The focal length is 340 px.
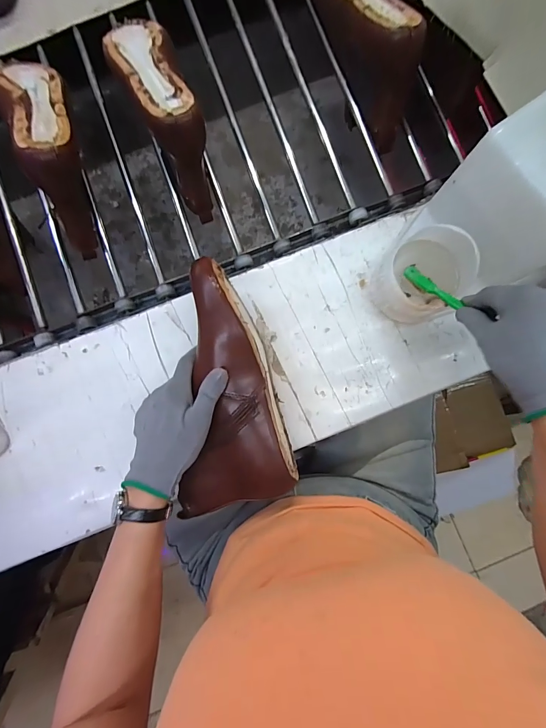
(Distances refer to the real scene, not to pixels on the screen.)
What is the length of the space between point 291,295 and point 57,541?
413 millimetres

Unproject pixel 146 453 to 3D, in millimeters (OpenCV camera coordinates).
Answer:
(-124, 88, 331)

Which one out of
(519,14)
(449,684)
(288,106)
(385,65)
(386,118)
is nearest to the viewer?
(449,684)

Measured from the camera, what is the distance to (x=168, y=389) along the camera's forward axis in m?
0.342

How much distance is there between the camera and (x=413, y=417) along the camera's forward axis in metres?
0.484

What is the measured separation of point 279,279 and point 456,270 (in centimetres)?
20.9

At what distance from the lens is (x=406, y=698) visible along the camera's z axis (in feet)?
0.594

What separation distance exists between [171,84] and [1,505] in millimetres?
545

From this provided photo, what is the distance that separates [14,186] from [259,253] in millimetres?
522

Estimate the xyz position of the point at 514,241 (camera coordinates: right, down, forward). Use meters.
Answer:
(0.237, -0.120, 0.332)

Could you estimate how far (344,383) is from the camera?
423 millimetres

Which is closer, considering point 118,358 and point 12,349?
point 118,358

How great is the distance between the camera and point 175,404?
1.092ft

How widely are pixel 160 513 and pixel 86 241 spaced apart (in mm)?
374

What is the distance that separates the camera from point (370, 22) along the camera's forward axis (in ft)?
1.345

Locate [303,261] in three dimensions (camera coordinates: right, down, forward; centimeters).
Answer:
(3.9, -13.3, 43.8)

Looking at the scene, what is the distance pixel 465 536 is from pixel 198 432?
4.060ft

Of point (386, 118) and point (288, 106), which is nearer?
point (386, 118)

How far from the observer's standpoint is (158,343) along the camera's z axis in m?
0.427

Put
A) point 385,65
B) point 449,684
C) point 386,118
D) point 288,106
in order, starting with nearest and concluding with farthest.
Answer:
1. point 449,684
2. point 385,65
3. point 386,118
4. point 288,106

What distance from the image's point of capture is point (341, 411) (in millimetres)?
419

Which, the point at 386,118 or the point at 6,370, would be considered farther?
the point at 386,118

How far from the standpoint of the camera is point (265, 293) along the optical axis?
1.423ft
